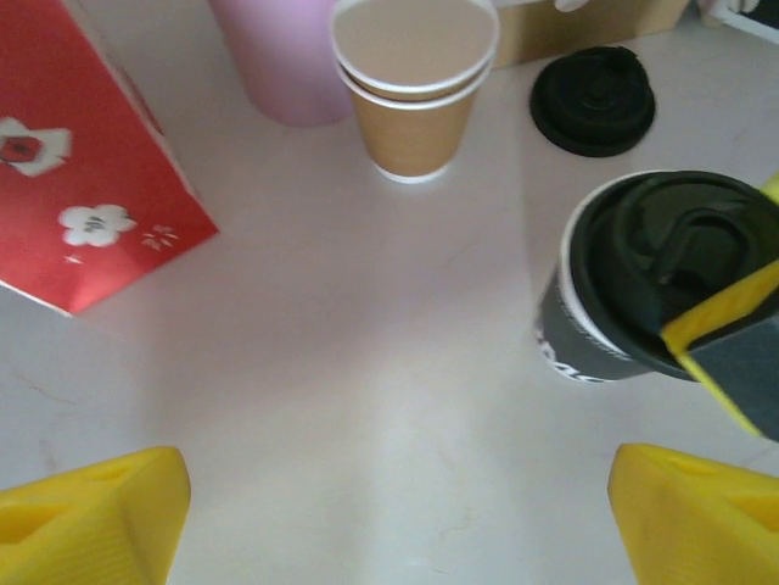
Which is closer to the fingertips of the gripper in this image, the black lid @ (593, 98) or the red paper bag @ (99, 206)?
the red paper bag
Going from the lidless tan paper cup @ (412, 139) to the black lid @ (593, 98), what are the camera-frame left/right, up/down and forward/back distances? Measure in millimetres.
128 millimetres right; 46 millimetres up; 53 millimetres forward
